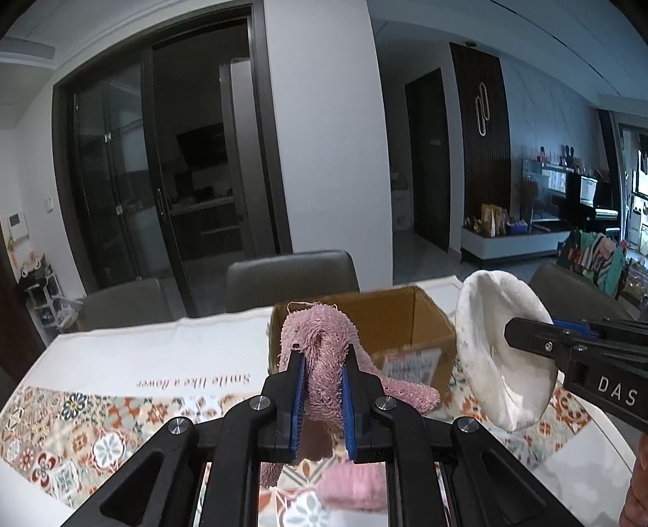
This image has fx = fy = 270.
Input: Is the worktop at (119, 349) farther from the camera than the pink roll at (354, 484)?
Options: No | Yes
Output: Yes
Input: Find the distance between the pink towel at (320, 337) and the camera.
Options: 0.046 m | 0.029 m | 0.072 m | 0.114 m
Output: 0.114 m
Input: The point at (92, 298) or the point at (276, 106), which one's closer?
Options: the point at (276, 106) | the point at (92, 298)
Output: the point at (92, 298)
